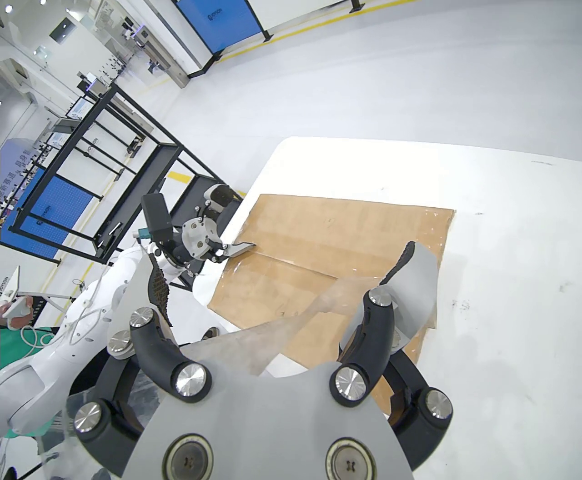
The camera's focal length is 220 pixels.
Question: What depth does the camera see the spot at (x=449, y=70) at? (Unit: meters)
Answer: 1.34

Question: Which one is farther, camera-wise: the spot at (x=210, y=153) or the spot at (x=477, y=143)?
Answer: spot at (x=210, y=153)

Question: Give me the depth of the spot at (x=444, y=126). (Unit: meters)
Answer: 1.22

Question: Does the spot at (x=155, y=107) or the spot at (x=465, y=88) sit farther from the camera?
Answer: spot at (x=155, y=107)

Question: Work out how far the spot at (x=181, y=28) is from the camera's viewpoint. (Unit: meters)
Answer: 3.33

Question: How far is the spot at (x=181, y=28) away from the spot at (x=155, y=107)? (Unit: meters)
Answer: 1.51

